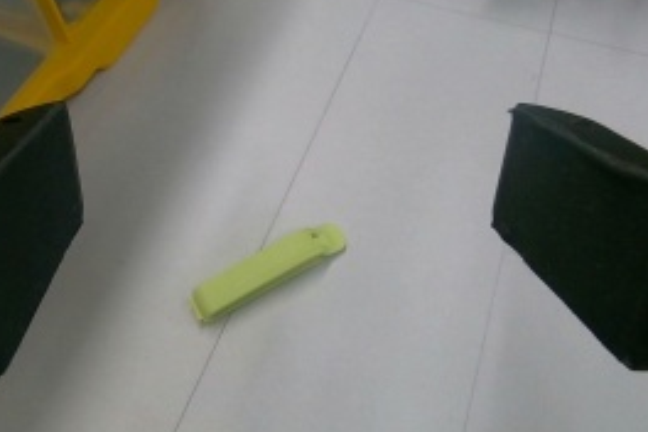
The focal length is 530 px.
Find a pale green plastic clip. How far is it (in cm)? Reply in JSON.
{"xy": [300, 249], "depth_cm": 21.1}
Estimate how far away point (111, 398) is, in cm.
19.5
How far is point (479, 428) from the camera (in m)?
0.183
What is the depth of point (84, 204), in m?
0.241
